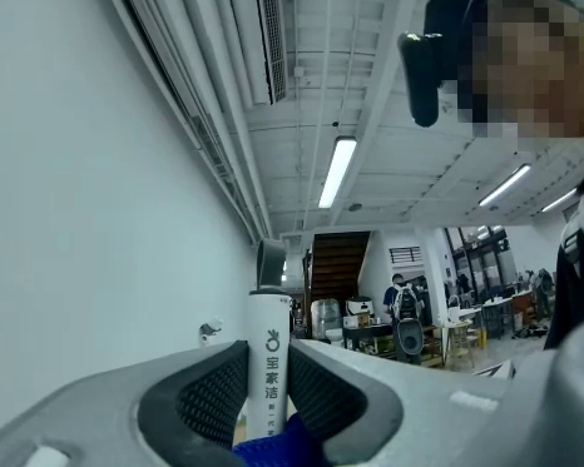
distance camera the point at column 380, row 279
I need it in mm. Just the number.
3830
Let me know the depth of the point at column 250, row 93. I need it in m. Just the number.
1.236
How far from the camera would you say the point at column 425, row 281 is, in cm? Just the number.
365.0
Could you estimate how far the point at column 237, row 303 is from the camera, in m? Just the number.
2.621
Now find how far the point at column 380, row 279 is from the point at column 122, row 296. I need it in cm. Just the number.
421.4
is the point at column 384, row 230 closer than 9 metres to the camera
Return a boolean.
True
